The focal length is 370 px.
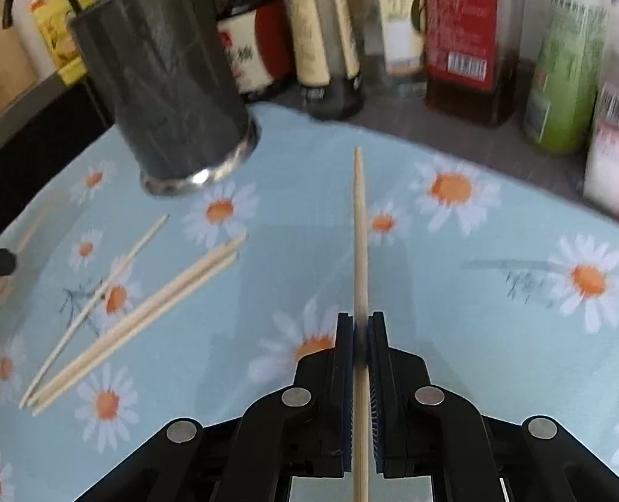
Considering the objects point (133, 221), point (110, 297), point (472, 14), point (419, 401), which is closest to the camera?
point (419, 401)

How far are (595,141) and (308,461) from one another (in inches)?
9.24

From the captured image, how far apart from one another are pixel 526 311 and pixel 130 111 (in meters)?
0.278

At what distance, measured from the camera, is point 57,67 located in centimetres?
59.5

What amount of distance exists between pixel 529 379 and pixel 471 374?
2.9cm

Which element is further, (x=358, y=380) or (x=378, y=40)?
(x=378, y=40)

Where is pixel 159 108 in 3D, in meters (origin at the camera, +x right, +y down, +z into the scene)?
(-0.105, -0.095, 0.226)

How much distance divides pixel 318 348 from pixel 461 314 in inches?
2.94

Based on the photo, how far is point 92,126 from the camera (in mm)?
692

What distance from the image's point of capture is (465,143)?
250mm

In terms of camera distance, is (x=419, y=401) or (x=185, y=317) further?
(x=185, y=317)

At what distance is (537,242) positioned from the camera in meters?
0.187

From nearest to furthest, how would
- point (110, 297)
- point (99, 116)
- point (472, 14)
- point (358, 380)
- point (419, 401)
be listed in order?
point (419, 401) → point (358, 380) → point (472, 14) → point (110, 297) → point (99, 116)

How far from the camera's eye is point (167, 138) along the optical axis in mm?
245

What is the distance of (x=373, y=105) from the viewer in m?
0.301

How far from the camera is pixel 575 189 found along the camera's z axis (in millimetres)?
203

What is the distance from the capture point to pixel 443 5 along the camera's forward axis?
20.2cm

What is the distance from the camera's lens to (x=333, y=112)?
0.287m

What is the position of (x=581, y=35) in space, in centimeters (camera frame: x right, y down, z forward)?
(16.2, -13.2, 15.0)

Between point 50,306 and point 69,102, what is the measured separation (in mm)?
612

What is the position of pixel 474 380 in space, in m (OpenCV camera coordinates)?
(0.076, 0.062, 0.153)

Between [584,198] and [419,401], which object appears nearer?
[419,401]

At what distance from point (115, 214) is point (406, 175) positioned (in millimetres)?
240
